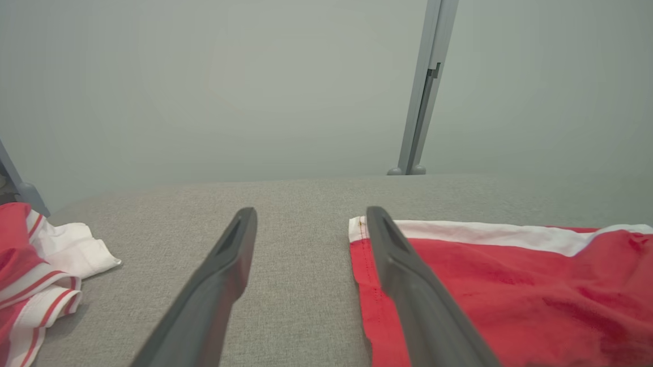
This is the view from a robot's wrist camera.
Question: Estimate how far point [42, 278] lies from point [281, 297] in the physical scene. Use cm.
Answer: Around 18.2 centimetres.

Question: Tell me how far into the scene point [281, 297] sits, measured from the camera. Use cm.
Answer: Around 22.8 centimetres.

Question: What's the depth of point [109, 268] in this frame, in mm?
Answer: Around 249 millimetres.

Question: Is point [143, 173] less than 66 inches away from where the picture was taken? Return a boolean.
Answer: True

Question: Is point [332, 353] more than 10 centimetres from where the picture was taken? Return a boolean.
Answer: True

